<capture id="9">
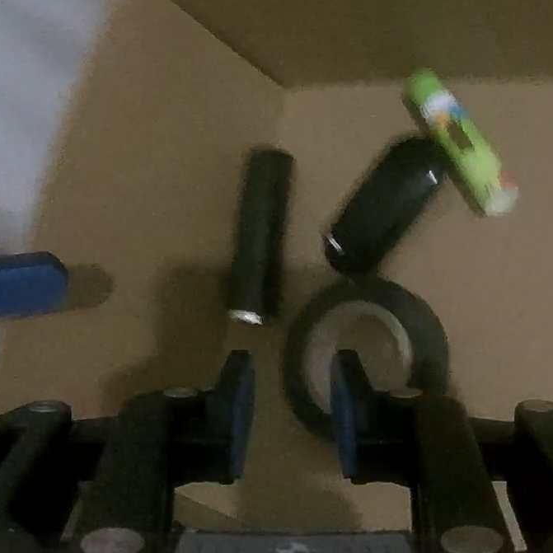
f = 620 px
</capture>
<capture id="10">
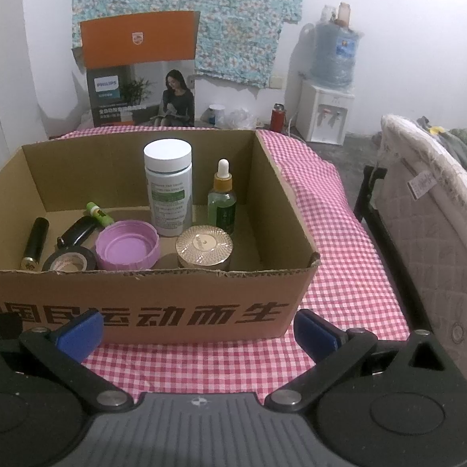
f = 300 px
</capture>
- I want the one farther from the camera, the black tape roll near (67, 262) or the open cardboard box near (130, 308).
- the black tape roll
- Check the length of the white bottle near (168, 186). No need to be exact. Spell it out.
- one hundred seventeen millimetres
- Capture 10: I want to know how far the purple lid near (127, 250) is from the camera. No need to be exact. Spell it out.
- three hundred forty-two millimetres
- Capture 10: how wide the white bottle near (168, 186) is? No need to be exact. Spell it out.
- fifty millimetres
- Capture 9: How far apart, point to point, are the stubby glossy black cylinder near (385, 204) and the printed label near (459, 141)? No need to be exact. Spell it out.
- thirty-six millimetres
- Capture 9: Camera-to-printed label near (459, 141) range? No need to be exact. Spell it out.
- two hundred eighteen millimetres
